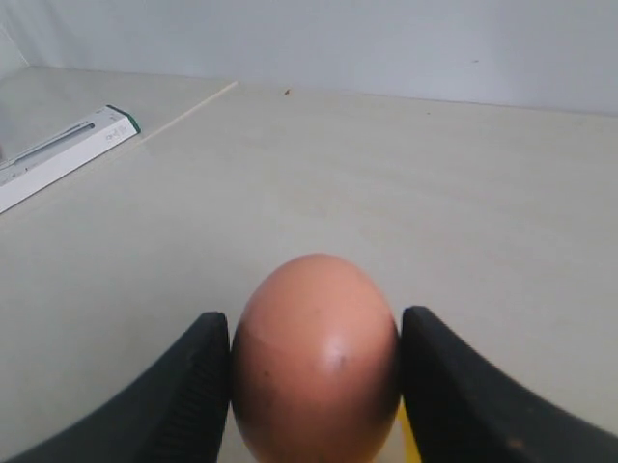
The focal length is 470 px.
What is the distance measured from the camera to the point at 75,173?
547mm

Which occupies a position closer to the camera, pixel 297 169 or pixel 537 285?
pixel 537 285

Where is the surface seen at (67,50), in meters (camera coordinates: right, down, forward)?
(-0.562, -0.380, 1.124)

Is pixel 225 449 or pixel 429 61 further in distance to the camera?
pixel 429 61

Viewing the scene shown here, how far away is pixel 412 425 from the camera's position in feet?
0.360

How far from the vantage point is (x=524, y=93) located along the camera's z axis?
32.2cm

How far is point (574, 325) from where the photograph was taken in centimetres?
19.0

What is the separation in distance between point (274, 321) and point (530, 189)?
8.20 inches

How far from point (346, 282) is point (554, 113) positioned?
10.38 inches

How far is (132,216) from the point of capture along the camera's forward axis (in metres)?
0.408

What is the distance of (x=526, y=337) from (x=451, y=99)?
0.226 meters

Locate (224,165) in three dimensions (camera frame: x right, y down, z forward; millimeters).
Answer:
(-74, -42, 427)

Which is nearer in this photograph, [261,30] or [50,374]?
[50,374]

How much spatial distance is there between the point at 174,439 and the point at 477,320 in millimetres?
162

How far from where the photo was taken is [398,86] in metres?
0.404

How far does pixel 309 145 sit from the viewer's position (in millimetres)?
399

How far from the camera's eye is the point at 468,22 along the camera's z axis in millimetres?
321
